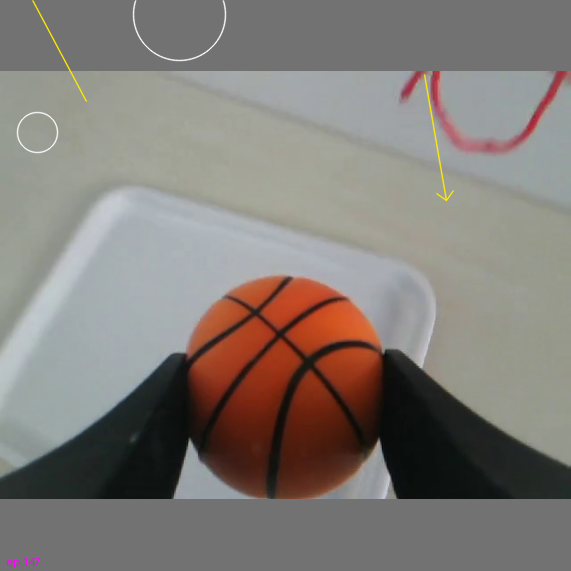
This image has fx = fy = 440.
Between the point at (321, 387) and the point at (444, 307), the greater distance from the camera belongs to the point at (444, 307).
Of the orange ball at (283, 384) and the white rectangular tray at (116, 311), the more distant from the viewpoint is the white rectangular tray.
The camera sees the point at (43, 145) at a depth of 37.9 cm.
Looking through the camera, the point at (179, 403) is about 10.0 cm away.
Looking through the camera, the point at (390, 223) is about 28.9 cm away.
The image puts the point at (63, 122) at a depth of 38.8 cm.
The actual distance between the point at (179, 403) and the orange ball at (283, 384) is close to 2.5 cm.
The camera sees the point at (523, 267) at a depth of 26.2 cm.
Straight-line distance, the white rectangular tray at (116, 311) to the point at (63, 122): 20.0 cm.
